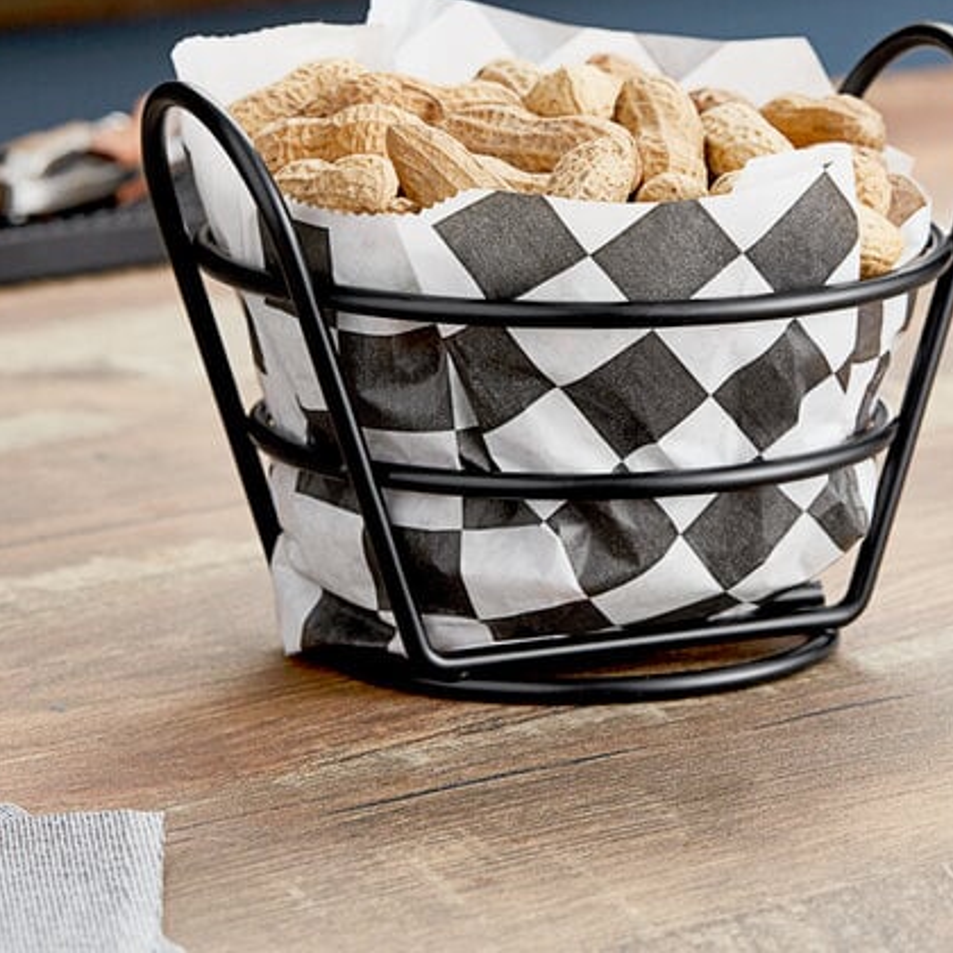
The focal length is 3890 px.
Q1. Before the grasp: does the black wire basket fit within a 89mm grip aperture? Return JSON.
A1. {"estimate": false}

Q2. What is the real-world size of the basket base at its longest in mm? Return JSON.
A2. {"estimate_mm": 95}

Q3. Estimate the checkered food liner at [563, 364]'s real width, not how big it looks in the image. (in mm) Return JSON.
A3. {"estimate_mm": 137}

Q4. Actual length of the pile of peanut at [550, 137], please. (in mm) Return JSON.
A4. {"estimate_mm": 130}

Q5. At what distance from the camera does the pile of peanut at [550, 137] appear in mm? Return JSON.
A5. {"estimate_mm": 732}

